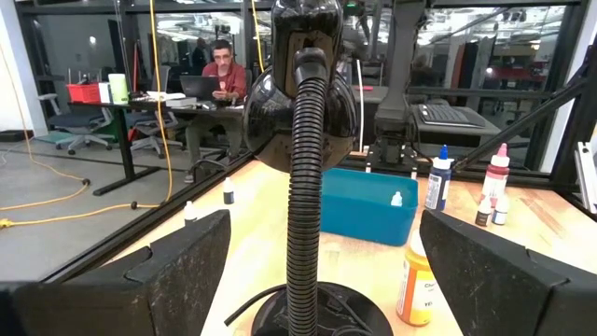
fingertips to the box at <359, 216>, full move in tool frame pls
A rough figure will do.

75 millimeters to the right, 160 millimeters down, 304 millimeters forward

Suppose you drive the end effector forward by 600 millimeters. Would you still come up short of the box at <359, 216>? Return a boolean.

false

